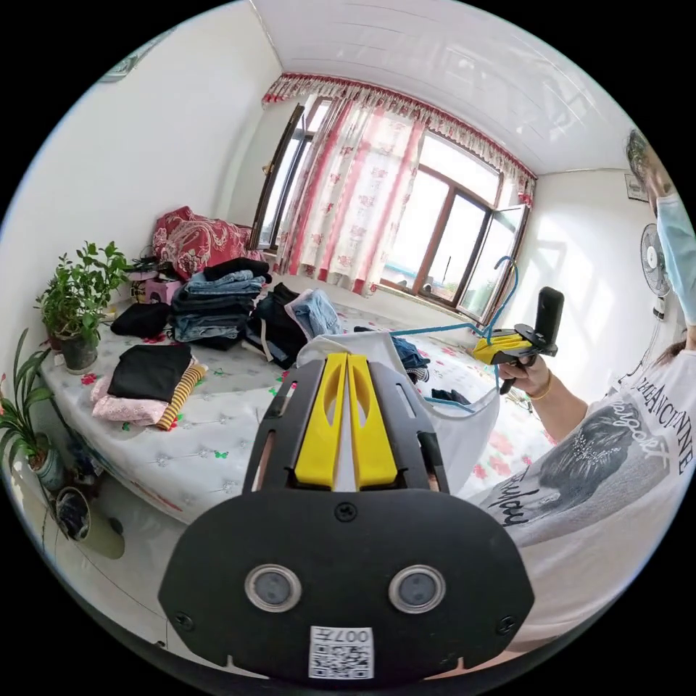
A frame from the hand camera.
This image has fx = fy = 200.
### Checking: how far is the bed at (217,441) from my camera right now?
0.42 meters

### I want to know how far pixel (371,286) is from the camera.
1.88 meters

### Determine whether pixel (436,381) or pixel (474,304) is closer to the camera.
pixel (436,381)

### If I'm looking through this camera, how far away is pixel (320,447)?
0.07 meters

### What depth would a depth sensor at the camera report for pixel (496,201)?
1.72 meters

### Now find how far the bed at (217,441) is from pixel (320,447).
0.51 meters

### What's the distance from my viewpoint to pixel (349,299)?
1.96 meters

